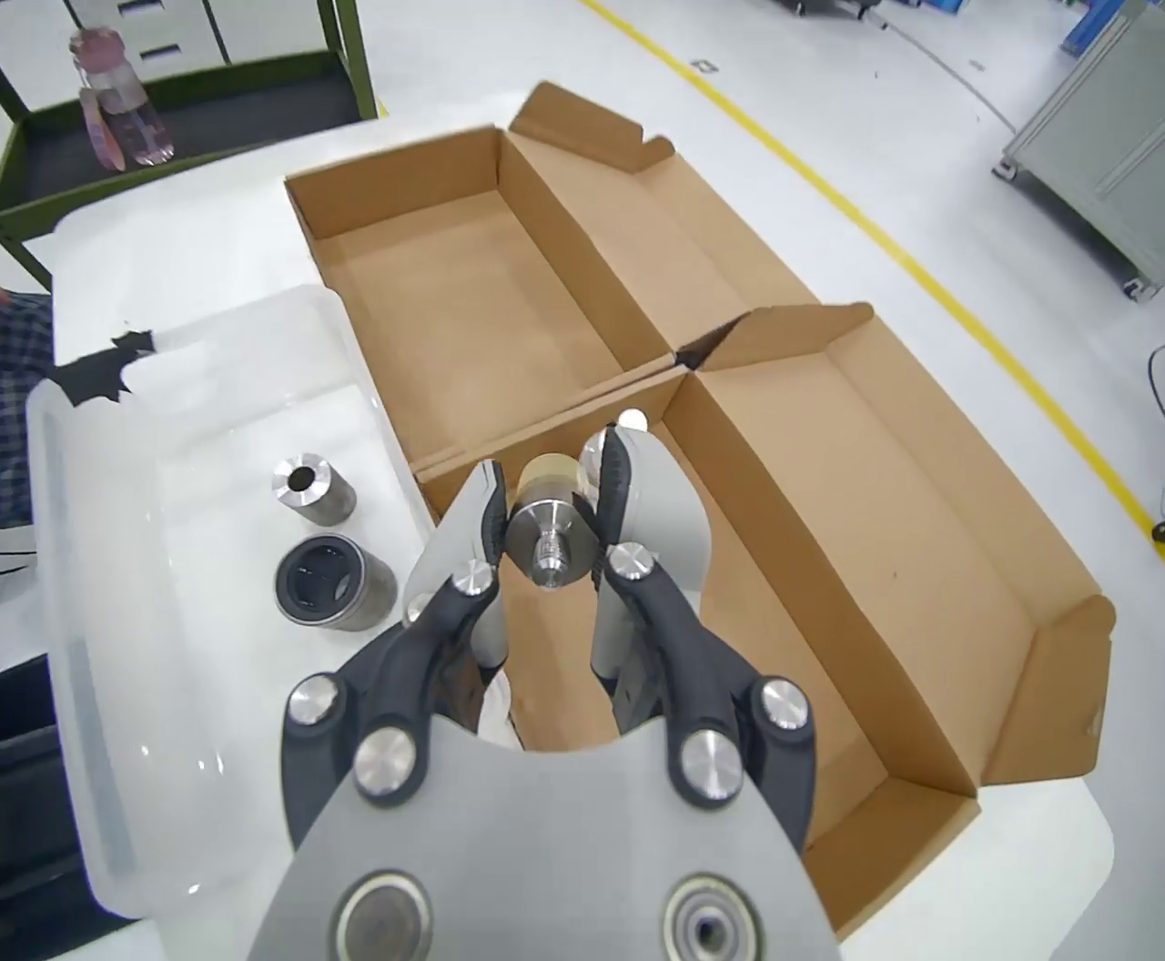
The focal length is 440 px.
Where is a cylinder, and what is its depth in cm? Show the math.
Location: (305, 481)
Opposite edges: (277, 465), (351, 511)
Apparent span = √((351 − 277)² + (511 − 465)²) = 87 px
Actual span ≈ 5.8 cm
Depth = focal length × actual span ÷ apparent span = 440 × 5.8 ÷ 87 = 29.3 cm
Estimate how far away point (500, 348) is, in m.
0.396
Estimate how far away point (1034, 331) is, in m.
1.463
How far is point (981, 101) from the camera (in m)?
2.367
